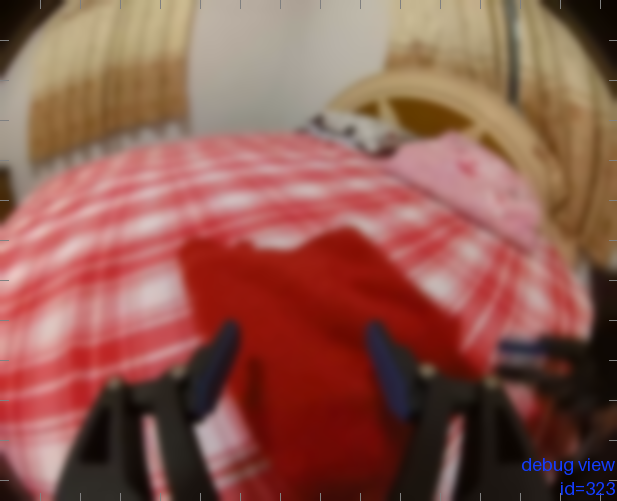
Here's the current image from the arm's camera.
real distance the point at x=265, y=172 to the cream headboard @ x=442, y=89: 95.9cm
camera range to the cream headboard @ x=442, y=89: 72.2cm
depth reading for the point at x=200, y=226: 33.8cm
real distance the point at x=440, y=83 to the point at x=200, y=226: 118.7cm
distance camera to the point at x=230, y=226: 34.3cm
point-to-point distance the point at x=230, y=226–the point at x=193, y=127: 173.1cm
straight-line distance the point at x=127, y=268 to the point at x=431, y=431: 33.3cm
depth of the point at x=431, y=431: 4.5cm
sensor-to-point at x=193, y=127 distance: 151.4cm
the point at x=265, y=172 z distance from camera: 56.5cm
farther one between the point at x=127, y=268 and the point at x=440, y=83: The point at x=440, y=83
